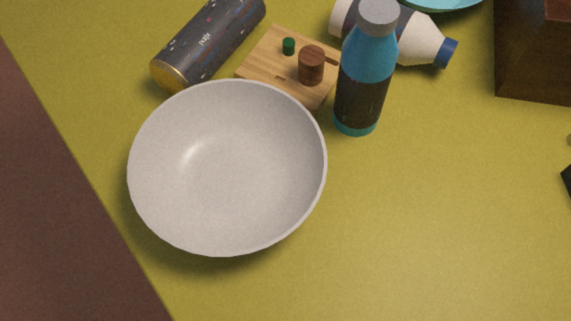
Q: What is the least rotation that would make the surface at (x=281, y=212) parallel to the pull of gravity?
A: 51 deg.
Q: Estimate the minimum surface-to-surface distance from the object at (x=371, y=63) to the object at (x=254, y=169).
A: 2.9 cm.
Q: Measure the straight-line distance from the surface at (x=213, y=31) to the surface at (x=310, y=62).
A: 9.8 cm.
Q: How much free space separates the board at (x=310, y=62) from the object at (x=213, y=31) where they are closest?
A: 1.1 cm.
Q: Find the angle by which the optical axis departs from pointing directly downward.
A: 27 deg.
